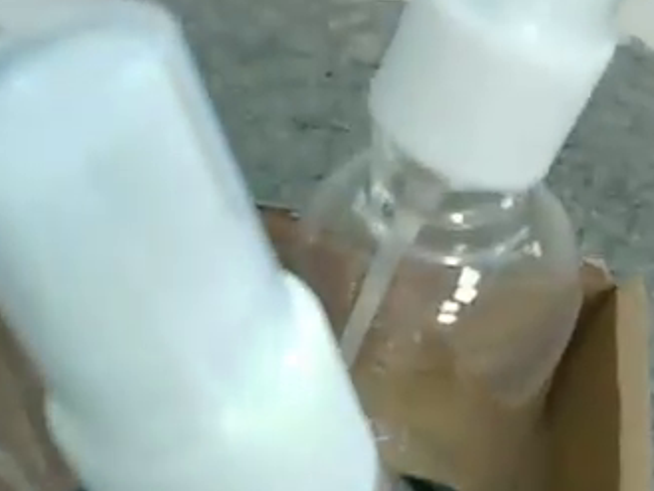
foreground pick, the spot at pixel (495,354) vs the spot at pixel (639,187) = spot at pixel (495,354)
deeper object, the spot at pixel (334,4) vs the spot at pixel (68,4) = spot at pixel (334,4)
the spot at pixel (444,251) vs the spot at pixel (625,287) nearer = spot at pixel (444,251)
the spot at pixel (533,128) observed depth (cm) = 10
the spot at pixel (444,251) ↔ the spot at pixel (533,128) distance (cm) = 2
3D distance between the spot at pixel (625,287) and the spot at pixel (639,187) (cm) = 9
